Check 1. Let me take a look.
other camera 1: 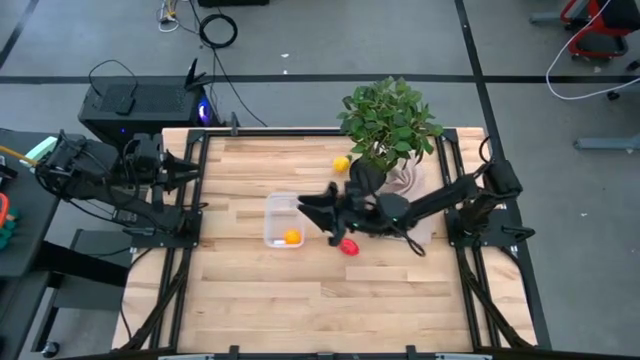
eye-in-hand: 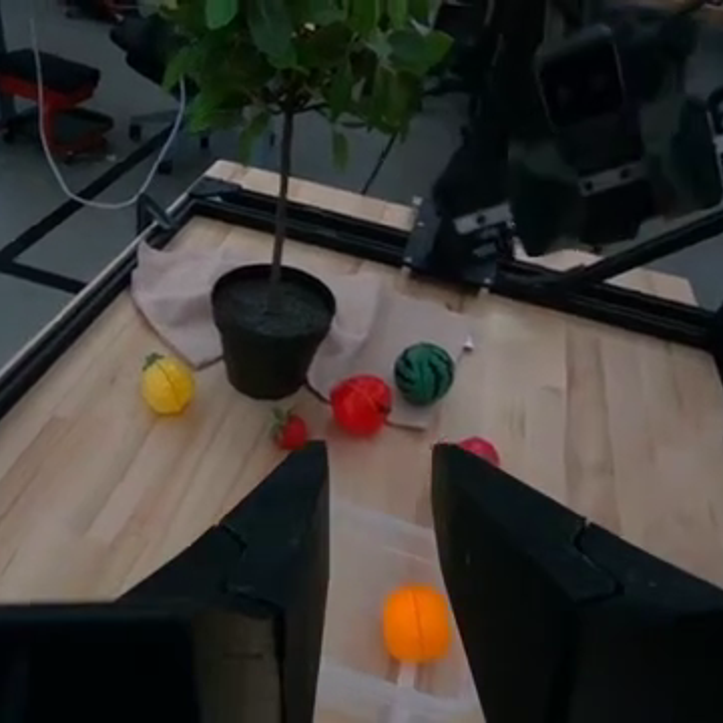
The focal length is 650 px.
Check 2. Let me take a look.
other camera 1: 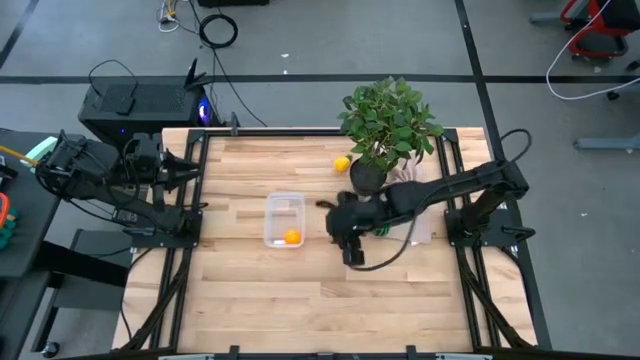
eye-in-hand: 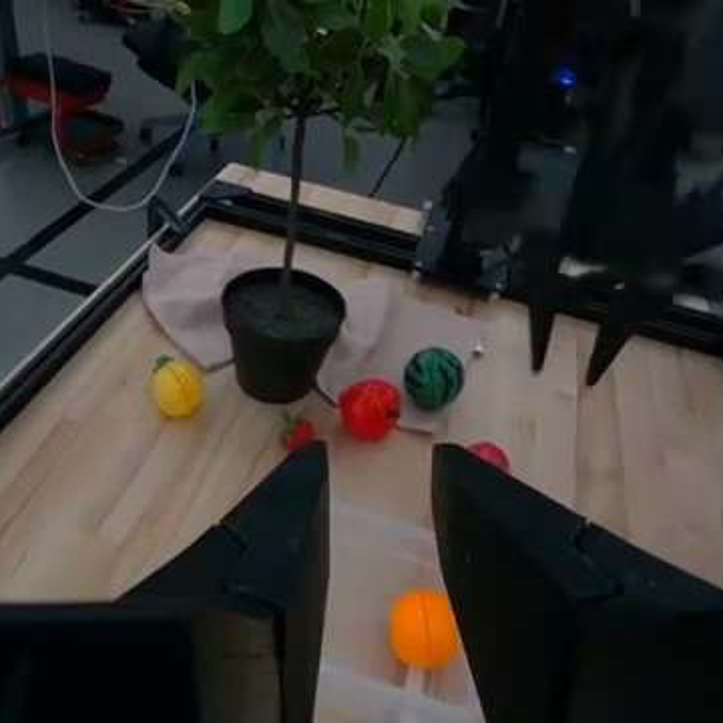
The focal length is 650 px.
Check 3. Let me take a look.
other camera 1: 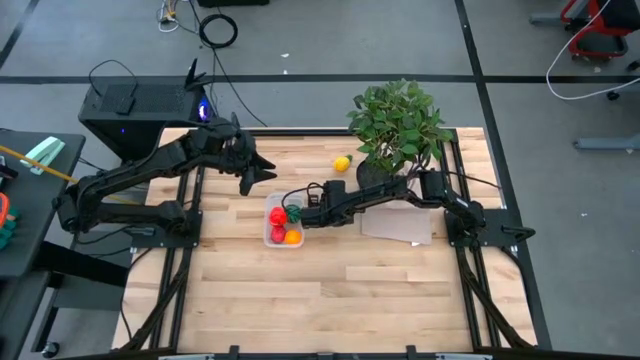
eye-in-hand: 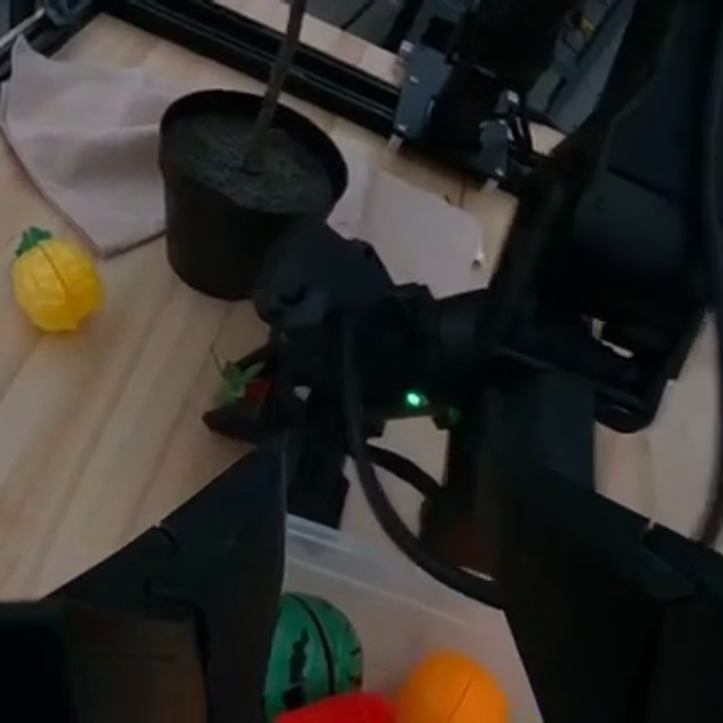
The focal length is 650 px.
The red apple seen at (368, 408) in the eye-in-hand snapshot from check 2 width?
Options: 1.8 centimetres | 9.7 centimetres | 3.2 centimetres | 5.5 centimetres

5.5 centimetres

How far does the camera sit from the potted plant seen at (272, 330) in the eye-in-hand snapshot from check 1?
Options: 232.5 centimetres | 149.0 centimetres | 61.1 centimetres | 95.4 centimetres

61.1 centimetres

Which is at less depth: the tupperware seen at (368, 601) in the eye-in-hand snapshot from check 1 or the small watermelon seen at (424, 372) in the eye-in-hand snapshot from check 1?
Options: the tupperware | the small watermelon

the tupperware

